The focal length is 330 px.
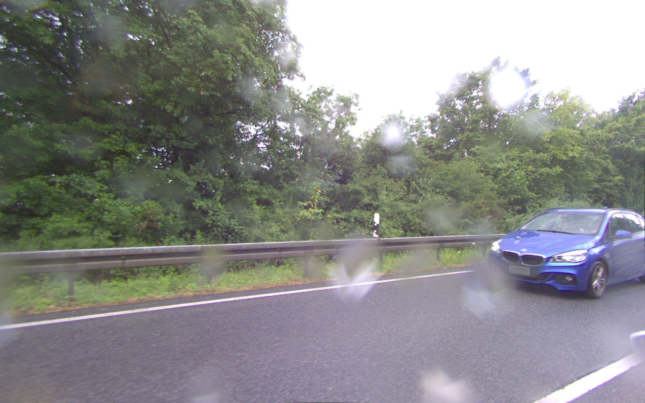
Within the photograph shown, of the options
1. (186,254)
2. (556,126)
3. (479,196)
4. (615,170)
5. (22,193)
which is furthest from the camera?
(615,170)

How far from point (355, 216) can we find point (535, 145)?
591 inches

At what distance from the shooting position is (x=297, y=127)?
10907mm

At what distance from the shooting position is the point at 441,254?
1000cm

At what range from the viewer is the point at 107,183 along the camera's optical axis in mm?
7902

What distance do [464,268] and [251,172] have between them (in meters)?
7.48

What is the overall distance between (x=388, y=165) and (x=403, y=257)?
441cm

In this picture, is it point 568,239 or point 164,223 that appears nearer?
point 568,239

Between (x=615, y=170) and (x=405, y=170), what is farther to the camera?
(x=615, y=170)

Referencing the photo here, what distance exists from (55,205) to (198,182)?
315 cm

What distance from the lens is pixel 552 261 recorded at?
6469mm

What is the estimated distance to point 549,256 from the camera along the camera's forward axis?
6409mm

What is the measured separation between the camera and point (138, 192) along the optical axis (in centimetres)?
764

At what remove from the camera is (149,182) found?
790 centimetres

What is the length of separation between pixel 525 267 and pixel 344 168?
23.8ft

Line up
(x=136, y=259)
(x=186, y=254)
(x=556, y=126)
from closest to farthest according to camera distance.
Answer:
1. (x=136, y=259)
2. (x=186, y=254)
3. (x=556, y=126)

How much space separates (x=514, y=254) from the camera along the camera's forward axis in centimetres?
709

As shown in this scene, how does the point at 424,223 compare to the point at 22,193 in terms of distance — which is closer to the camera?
the point at 22,193

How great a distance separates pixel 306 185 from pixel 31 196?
21.8 feet

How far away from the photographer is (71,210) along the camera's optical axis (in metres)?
7.44

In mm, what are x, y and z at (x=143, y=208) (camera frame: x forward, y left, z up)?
(7347, 4039, -90)

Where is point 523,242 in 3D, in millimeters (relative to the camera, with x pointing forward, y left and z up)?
(6800, -4090, -759)

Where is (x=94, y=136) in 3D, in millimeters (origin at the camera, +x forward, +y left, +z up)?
(8164, 5697, 1608)
